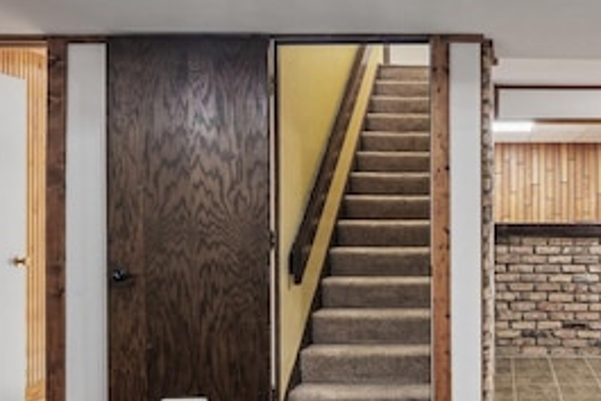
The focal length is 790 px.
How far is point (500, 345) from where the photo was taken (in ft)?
21.5

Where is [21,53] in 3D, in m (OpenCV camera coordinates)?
(-1.77, -0.97, 5.63)

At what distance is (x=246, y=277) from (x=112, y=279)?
63 cm

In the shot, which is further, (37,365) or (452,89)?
(37,365)

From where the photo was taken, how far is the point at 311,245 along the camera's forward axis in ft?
16.1

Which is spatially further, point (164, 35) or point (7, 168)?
point (7, 168)

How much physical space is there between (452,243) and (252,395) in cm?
119

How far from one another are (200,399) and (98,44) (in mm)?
1787

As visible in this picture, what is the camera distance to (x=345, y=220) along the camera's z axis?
5.68 meters

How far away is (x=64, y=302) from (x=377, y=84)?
4.02 metres

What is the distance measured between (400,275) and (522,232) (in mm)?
1858

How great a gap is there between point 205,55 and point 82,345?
1.53m

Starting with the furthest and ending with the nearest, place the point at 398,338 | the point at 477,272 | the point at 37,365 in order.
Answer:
the point at 37,365 → the point at 398,338 → the point at 477,272

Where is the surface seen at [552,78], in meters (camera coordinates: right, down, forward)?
(2.16, -1.06, 6.51)

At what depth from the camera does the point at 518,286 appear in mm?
6588

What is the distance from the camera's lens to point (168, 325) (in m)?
3.94

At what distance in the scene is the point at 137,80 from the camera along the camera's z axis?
157 inches

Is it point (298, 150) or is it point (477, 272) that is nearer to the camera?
point (477, 272)

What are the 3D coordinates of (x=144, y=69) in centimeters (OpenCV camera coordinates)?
(-72, -63, 397)

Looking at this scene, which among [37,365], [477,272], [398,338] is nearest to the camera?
[477,272]

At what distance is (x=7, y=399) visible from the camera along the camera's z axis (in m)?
5.17

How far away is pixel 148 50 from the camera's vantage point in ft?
13.0

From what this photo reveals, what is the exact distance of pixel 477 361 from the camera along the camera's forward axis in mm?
3720
